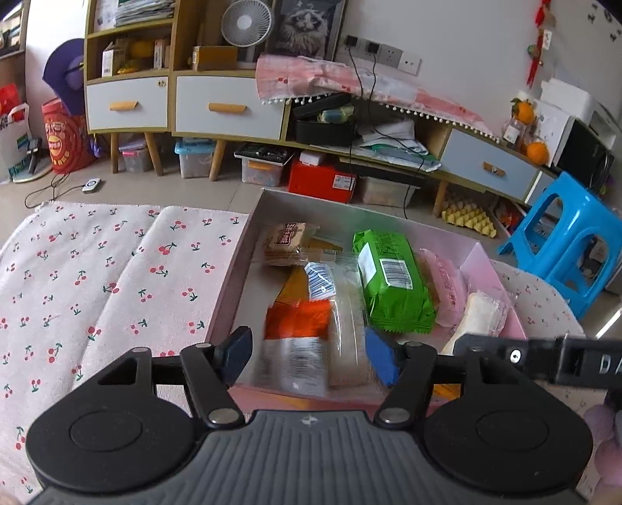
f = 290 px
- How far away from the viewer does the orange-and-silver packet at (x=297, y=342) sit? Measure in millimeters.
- Approximately 182 millimeters.
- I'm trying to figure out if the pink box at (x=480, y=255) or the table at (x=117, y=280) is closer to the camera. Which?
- The table is nearer the lens.
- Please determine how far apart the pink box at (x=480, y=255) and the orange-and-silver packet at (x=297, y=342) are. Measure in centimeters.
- Around 23.3 centimeters, point to point.
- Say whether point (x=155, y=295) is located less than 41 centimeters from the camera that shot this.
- yep
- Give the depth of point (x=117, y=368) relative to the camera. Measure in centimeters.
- Roughly 7.3 centimeters.
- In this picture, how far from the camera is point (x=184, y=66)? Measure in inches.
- 28.6 inches, roughly.
